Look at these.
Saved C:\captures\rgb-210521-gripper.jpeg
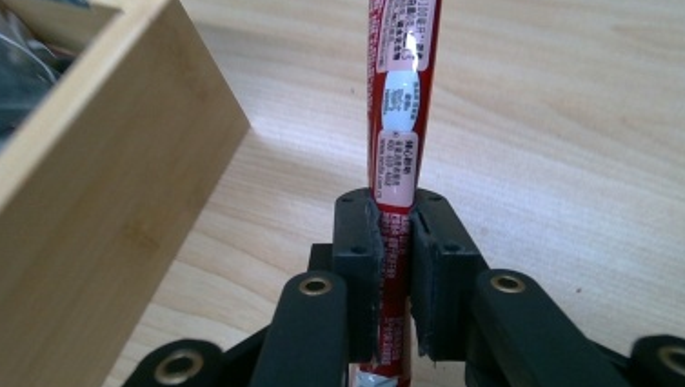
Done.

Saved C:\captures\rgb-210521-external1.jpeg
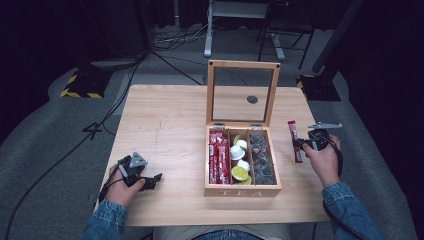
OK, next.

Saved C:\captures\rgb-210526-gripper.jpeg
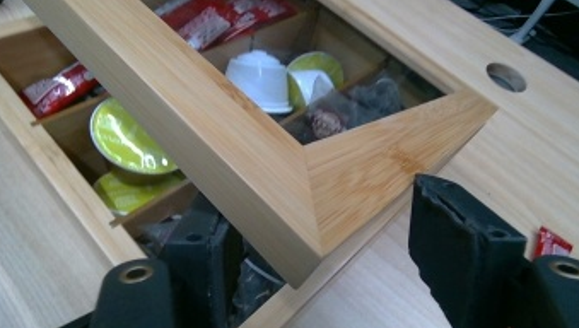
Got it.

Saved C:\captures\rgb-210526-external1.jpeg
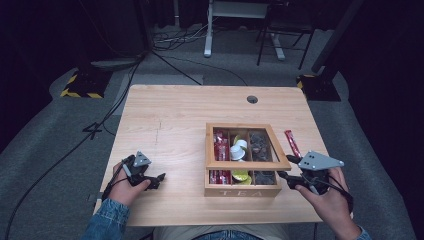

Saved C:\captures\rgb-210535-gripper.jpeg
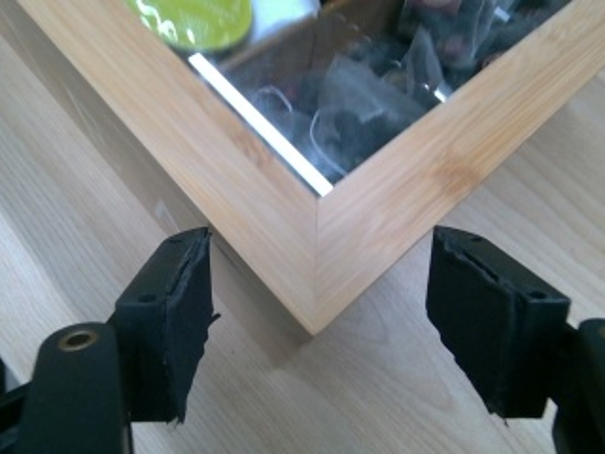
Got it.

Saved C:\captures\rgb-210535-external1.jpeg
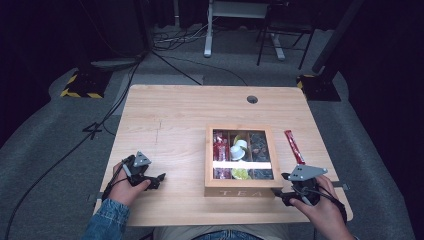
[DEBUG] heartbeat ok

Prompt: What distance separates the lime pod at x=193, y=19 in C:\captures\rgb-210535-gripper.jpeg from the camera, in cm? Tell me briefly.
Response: Somewhere near 14.2 centimeters.

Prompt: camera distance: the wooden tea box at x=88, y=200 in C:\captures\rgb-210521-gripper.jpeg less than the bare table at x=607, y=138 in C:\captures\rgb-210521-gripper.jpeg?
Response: yes

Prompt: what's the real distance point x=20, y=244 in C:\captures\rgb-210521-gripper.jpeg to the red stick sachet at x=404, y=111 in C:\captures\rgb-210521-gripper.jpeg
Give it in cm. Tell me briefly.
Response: That's roughly 10.6 centimeters.

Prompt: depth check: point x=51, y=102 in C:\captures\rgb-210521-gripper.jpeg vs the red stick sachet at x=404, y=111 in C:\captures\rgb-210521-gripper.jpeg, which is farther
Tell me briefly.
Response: That would be point x=51, y=102 in C:\captures\rgb-210521-gripper.jpeg.

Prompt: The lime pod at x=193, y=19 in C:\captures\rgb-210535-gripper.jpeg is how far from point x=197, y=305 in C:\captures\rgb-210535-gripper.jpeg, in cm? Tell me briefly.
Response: Around 10.8 centimeters, point to point.

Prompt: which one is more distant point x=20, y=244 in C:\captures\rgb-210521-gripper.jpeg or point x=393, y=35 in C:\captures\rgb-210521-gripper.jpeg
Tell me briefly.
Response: Point x=20, y=244 in C:\captures\rgb-210521-gripper.jpeg is more distant.

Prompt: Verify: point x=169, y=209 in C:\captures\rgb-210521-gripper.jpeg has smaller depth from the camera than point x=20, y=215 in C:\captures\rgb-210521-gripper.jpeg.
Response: no

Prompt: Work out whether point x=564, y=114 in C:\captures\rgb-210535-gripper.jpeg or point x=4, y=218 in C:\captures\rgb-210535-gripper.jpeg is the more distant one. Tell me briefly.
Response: My answer is point x=564, y=114 in C:\captures\rgb-210535-gripper.jpeg.

